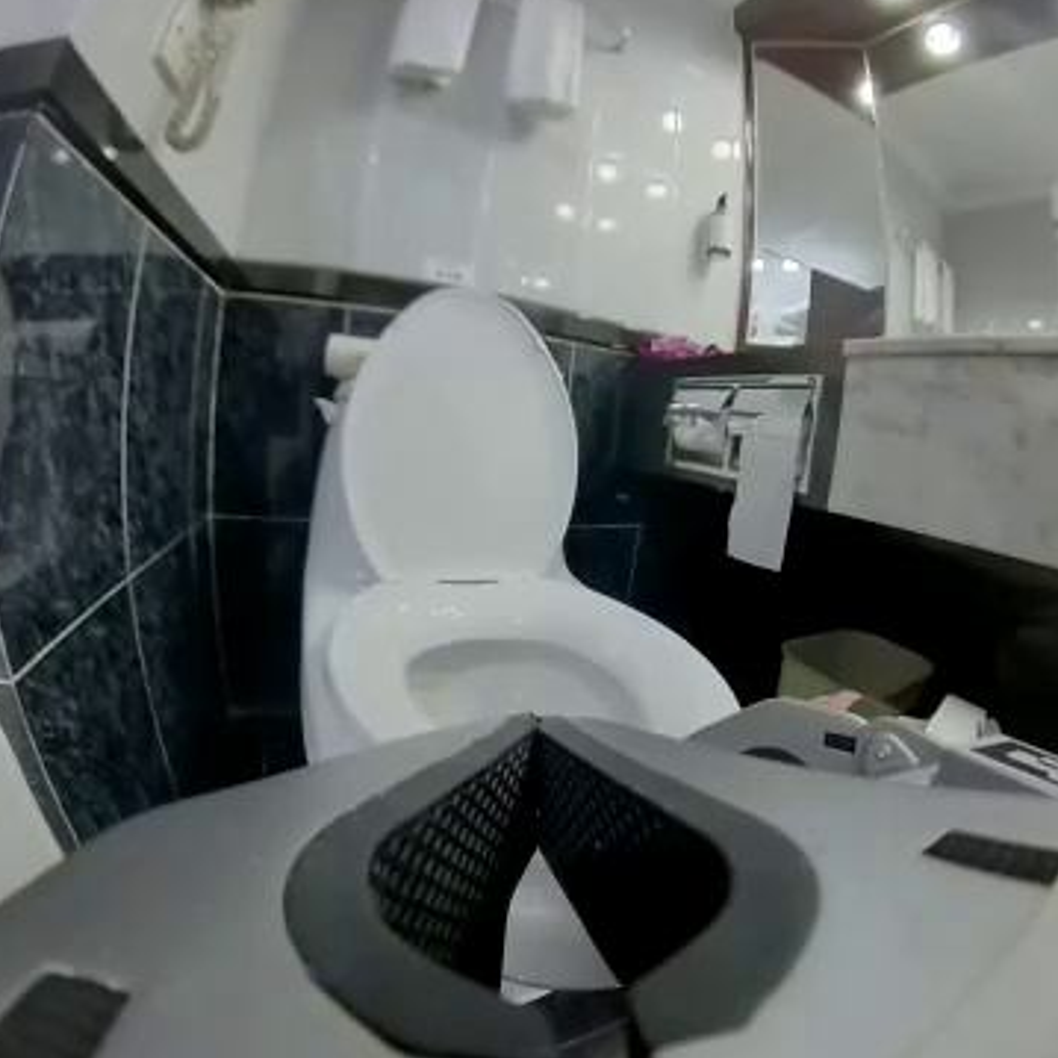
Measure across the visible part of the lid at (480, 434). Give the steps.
Physical span ≈ 35.0 cm
Endpoints: (343, 434), (576, 434)
Span in pixels = 576 − 343 = 233 px
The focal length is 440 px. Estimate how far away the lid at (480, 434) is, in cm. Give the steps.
Depth = focal length × physical span / span in pixels = 440 × 35.0 / 233 = 66.1 cm
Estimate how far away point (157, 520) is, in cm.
48.3
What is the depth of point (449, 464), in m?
0.635
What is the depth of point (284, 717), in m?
0.817
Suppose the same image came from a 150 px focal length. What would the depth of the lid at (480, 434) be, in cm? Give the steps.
Depth = focal length × physical span / span in pixels = 150 × 35.0 / 233 = 22.5 cm
